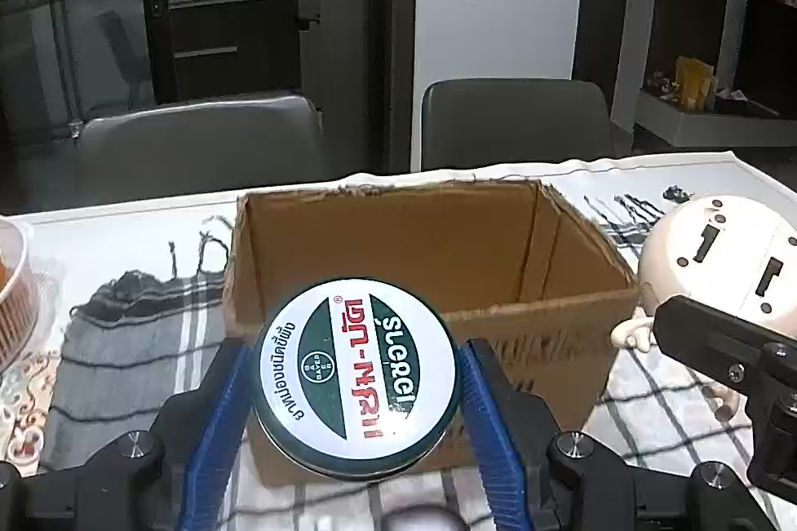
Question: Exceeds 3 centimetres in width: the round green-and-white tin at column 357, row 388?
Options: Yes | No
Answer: Yes

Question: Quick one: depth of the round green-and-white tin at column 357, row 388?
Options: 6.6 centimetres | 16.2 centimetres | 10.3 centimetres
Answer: 10.3 centimetres

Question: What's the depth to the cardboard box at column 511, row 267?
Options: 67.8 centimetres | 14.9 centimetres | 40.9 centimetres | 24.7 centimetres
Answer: 40.9 centimetres

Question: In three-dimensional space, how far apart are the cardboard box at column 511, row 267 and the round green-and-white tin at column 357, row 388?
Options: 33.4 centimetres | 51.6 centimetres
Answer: 33.4 centimetres

